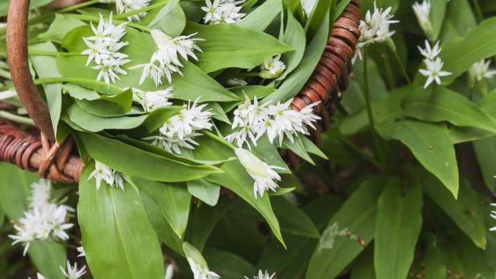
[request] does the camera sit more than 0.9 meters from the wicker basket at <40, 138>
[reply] no
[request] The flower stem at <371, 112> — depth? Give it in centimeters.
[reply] 66.8 centimeters
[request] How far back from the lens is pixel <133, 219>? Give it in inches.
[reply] 22.5 inches
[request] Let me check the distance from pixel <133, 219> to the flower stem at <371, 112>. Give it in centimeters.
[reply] 19.4 centimeters
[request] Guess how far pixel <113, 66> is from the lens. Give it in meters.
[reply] 0.578 meters
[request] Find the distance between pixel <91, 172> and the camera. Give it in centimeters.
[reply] 58.3 centimeters
